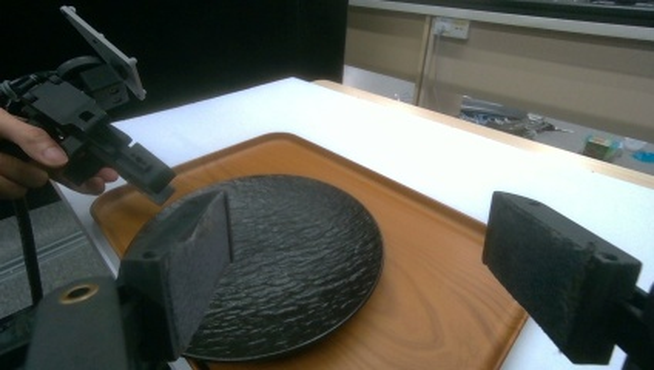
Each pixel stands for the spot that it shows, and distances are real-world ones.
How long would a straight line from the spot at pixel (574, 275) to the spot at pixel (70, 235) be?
64.6 inches
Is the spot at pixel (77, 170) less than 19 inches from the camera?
Yes
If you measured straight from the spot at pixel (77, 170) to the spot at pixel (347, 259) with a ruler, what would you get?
9.7 inches
